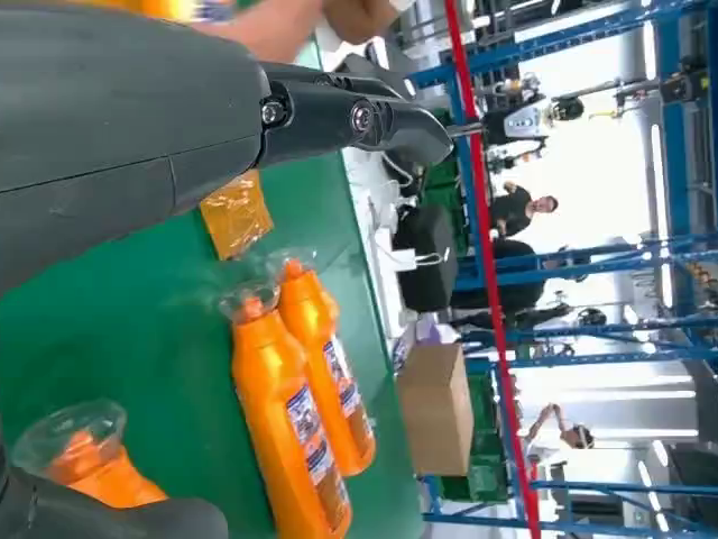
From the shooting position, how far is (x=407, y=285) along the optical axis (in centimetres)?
114.5

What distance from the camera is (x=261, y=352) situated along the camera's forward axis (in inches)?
19.32

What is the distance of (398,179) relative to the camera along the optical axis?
1235 mm

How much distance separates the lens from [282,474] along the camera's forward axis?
0.503 metres

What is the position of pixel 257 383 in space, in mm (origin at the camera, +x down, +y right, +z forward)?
(117, -104, 485)

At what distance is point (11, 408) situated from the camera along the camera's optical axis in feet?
0.963

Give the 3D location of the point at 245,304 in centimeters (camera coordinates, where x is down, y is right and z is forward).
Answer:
(3.7, -12.0, 49.9)

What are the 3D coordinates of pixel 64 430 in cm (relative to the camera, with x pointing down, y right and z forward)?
(10.1, -18.4, 28.6)

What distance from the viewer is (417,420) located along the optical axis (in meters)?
1.061

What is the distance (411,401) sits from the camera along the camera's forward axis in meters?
1.054

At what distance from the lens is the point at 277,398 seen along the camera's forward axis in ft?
1.609

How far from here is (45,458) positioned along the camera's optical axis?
0.274m
